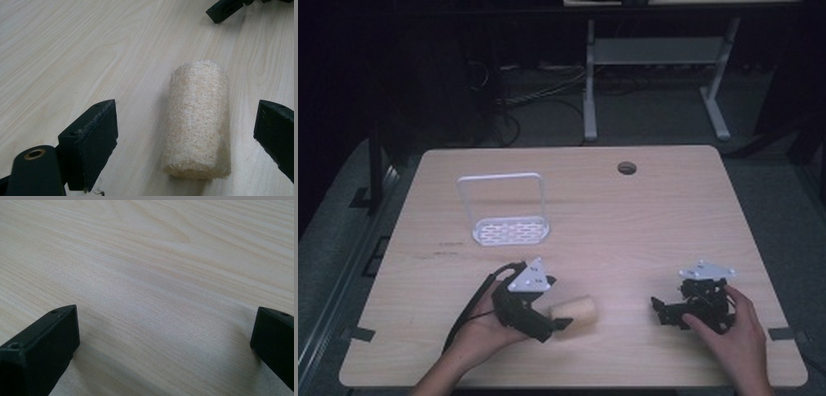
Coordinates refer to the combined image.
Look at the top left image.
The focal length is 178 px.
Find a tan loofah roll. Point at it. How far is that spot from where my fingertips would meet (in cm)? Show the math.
Where the fingertips would meet: at (185, 109), depth ~ 11.4 cm
Tan loofah roll: at (198, 118), depth ~ 11.4 cm
Ahead = object depth - fingertip depth = 11.4 - 11.4 = 0.0 cm
Right of the fingertips ~ 0.8 cm
Down from the fingertips ~ 0.6 cm
Straight-line distance = sqrt(ahead**2 + right**2 + down**2) = sqrt(0.0**2 + 0.8**2 + 0.6**2) = 1.0 cm
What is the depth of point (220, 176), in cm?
11.4
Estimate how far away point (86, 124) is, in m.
0.070
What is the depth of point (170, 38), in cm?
22.2
